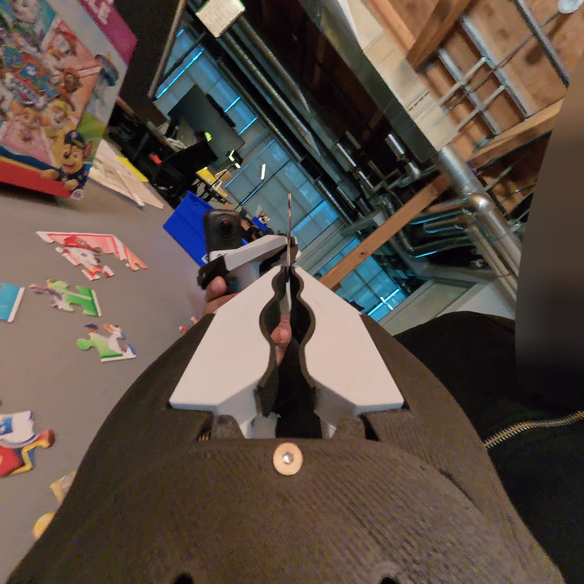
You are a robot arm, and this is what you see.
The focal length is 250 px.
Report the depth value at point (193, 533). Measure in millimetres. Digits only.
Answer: 41
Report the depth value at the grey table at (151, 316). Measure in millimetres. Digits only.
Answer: 298
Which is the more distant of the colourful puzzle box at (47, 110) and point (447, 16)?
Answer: point (447, 16)
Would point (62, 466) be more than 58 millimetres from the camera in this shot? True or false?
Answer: true
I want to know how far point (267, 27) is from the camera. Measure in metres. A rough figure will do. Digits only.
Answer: 3.99
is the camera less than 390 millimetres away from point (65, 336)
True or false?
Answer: true
